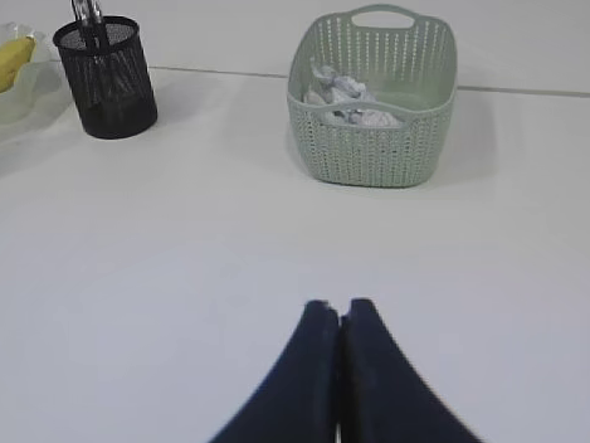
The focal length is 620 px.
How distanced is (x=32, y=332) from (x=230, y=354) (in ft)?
0.496

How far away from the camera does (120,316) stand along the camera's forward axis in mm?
483

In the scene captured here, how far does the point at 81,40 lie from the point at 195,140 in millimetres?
159

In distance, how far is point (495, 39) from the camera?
0.790m

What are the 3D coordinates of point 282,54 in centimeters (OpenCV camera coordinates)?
(-1.7, -21.8, 80.0)

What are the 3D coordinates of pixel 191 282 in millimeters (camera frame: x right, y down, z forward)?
(-82, 48, 503)

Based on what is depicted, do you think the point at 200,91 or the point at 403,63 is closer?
the point at 403,63

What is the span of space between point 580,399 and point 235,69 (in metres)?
0.551

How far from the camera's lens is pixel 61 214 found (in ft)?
1.897

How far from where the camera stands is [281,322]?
465mm

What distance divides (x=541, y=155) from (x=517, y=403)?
28.5 cm

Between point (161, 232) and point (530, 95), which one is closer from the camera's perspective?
point (161, 232)

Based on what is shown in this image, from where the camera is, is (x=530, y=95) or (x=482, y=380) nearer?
(x=482, y=380)

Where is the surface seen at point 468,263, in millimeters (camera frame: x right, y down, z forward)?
(141, 34, 494)

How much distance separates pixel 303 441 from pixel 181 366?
0.386 m

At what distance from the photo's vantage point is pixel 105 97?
2.081 feet

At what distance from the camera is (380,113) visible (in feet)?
1.924

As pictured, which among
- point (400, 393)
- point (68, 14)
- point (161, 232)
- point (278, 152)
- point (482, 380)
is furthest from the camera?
point (68, 14)

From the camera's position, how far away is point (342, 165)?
0.545 m

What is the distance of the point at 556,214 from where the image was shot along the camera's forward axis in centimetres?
52.9

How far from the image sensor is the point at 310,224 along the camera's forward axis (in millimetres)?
544

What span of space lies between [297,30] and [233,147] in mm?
289

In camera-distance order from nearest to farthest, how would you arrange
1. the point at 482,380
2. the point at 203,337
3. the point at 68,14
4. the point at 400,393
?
the point at 400,393 → the point at 482,380 → the point at 203,337 → the point at 68,14
